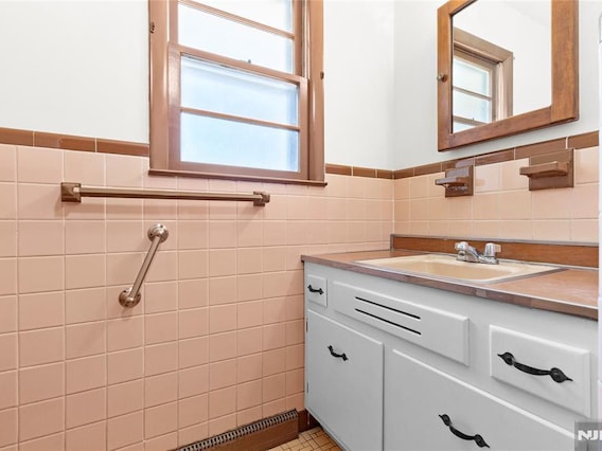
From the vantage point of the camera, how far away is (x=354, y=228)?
162 centimetres

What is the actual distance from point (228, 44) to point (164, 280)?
1.00 metres

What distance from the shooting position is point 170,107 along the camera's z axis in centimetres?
122

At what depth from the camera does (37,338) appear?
3.32 ft

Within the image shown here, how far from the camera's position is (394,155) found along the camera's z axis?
1.76 m

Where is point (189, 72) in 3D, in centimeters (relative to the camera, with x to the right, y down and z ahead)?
(-44, -61, 128)

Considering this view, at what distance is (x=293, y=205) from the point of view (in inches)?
56.9

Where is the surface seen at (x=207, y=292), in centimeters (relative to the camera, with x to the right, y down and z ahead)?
(-37, 26, 126)

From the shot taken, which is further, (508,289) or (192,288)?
(192,288)

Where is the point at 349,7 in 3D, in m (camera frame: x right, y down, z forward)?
(0.24, -1.08, 1.60)

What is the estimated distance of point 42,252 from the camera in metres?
1.02

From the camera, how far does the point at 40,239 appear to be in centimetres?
101

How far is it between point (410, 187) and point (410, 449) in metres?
1.14

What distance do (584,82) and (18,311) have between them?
6.28 feet

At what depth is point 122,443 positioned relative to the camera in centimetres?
113

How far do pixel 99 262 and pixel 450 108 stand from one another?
5.03ft

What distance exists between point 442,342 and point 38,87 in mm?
1406

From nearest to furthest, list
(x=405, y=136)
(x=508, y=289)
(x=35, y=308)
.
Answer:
(x=508, y=289) < (x=35, y=308) < (x=405, y=136)

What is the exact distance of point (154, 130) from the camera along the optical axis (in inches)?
46.2

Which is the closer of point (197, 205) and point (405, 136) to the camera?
point (197, 205)

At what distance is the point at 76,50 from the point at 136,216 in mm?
573

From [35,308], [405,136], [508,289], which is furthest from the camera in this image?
[405,136]

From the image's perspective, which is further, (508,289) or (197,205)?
(197,205)
